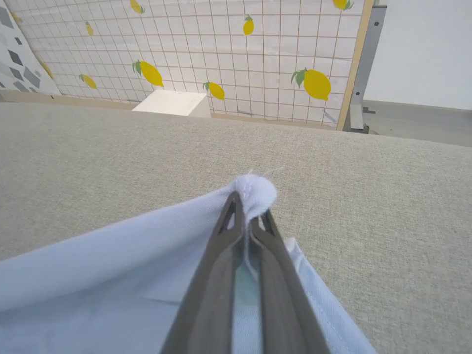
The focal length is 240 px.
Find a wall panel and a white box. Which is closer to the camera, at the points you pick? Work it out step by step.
Wall panel: pixel (237, 54), depth ≈ 69.4 cm
White box: pixel (170, 103), depth ≈ 81.2 cm
Comparison: 69.4 < 81.2
Closer to the camera: wall panel
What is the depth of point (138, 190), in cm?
24.3
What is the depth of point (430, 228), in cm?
18.8
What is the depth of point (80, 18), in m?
0.787
